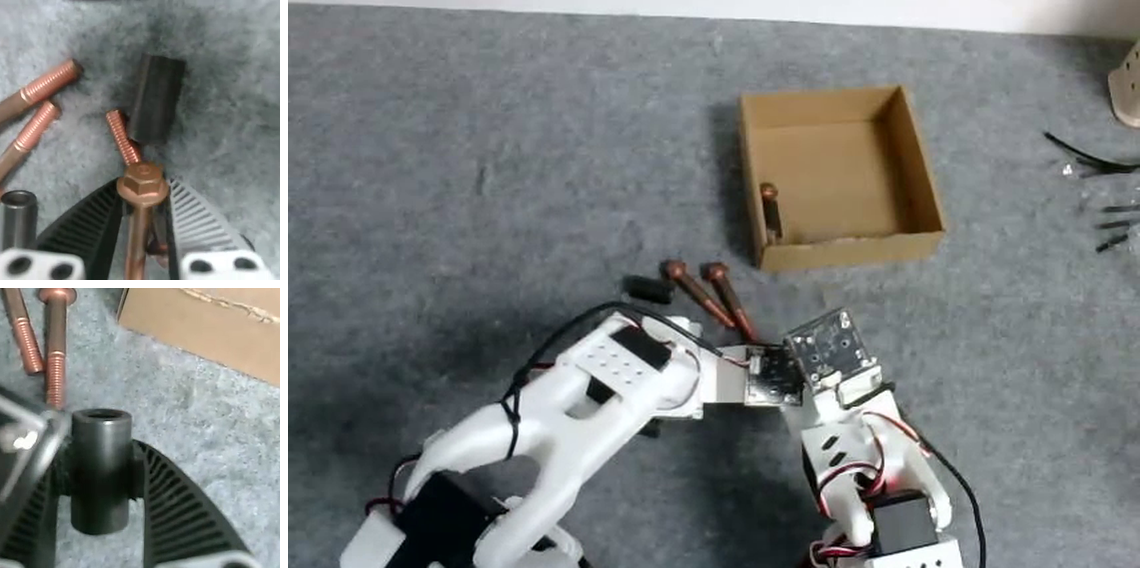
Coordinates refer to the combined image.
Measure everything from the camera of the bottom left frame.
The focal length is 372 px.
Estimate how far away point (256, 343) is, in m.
0.186
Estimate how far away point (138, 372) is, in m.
0.196
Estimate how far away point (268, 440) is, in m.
0.193
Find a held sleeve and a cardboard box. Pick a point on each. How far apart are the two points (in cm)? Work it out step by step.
Held sleeve: pixel (100, 490), depth ≈ 11.2 cm
Cardboard box: pixel (234, 341), depth ≈ 18.9 cm
Offset across the image ≈ 8.2 cm
Depth offset = 18.9 - 11.2 = 7.7 cm
Total distance = √(offset across the image² + depth offset²) = √(8.2² + 7.7²) = 11.2 cm
